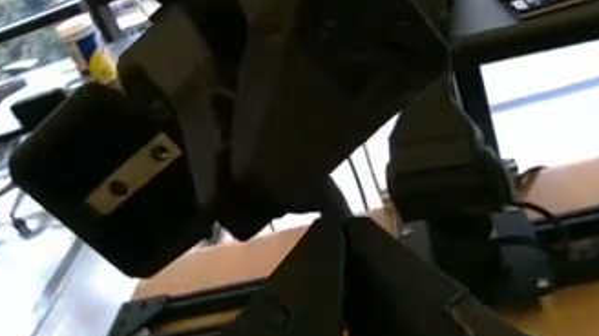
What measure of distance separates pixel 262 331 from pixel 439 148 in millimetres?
415

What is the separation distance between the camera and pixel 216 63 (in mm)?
151

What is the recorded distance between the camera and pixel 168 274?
705mm

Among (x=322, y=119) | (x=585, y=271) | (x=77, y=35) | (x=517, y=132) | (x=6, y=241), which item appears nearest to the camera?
(x=322, y=119)

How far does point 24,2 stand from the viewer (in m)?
3.150

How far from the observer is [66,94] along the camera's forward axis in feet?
5.902

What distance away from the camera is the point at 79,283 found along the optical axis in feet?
8.001

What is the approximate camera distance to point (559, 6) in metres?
0.830

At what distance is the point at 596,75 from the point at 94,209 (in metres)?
2.706

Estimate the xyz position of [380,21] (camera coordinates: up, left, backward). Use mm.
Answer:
(36, -20, -143)

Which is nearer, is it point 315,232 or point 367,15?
point 315,232

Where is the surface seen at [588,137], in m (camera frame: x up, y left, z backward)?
(0.112, -1.059, -2.181)

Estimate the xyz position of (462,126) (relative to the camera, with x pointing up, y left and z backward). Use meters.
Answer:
(0.032, -0.126, -0.461)

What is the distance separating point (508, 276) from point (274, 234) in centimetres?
28.4

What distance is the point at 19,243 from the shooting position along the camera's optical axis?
9.586 feet

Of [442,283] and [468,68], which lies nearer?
[442,283]

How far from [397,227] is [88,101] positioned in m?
0.505

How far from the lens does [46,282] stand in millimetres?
2532

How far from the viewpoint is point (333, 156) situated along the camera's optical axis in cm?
12.7

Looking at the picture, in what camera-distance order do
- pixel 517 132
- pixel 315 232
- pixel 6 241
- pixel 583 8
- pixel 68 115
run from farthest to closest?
pixel 6 241 > pixel 517 132 > pixel 583 8 > pixel 68 115 > pixel 315 232

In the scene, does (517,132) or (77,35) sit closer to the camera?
(77,35)

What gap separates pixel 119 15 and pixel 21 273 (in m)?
1.407

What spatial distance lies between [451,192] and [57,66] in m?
2.012
